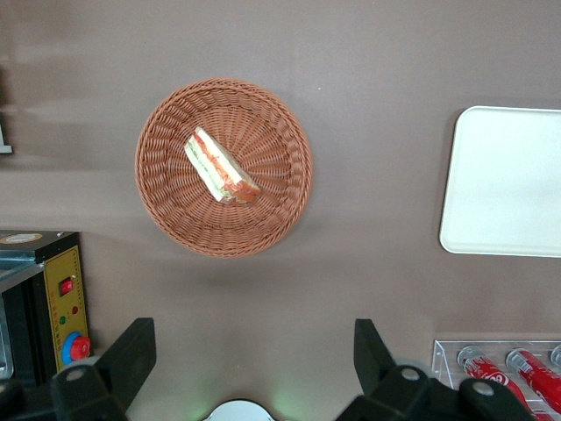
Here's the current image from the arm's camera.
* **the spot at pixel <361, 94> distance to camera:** 58.6 centimeters.
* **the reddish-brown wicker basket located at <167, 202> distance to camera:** 60.4 centimeters.
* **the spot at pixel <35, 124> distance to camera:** 59.7 centimeters.
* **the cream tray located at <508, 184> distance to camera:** 61.6 centimeters.
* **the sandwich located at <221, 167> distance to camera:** 50.7 centimeters.
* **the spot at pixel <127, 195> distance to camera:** 62.4 centimeters.
